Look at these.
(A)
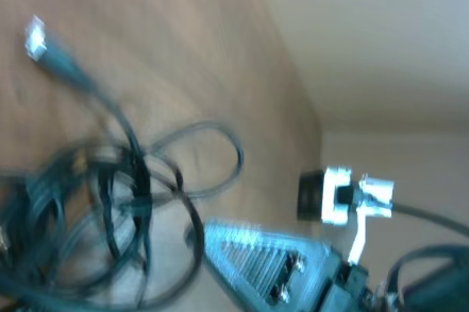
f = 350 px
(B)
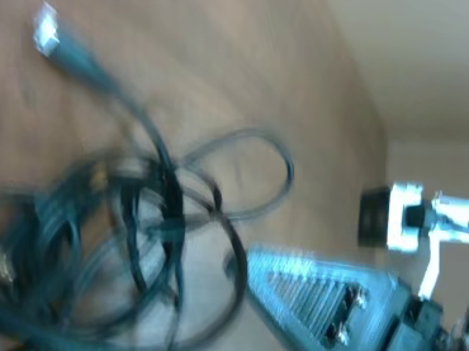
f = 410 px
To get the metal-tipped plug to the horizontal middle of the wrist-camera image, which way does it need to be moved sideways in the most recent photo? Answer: right
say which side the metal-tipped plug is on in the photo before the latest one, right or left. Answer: left
